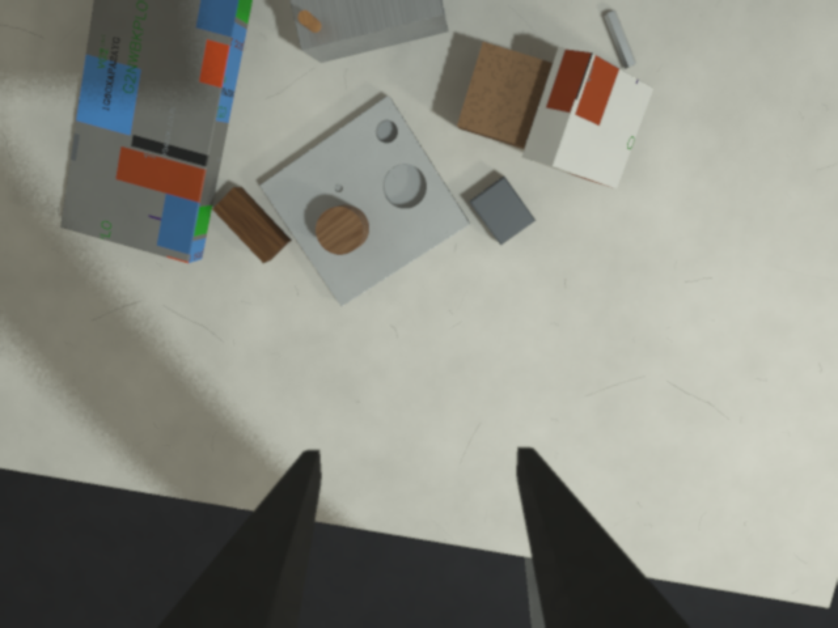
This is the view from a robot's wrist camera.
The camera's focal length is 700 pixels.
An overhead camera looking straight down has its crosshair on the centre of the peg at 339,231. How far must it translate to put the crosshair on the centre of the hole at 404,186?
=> 49 millimetres.
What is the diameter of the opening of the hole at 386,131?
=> 15 millimetres.
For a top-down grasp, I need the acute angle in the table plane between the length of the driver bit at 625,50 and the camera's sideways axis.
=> 65°.
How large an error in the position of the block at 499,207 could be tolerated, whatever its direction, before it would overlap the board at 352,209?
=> 8 millimetres.
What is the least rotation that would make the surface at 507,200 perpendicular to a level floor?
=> 90°.
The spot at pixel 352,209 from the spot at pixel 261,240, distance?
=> 74 millimetres.
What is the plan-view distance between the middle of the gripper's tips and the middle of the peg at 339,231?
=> 85 millimetres.
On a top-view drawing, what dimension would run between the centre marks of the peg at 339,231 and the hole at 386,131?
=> 71 millimetres.
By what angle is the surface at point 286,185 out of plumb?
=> 90°.
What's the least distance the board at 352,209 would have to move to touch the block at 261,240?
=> 6 millimetres.
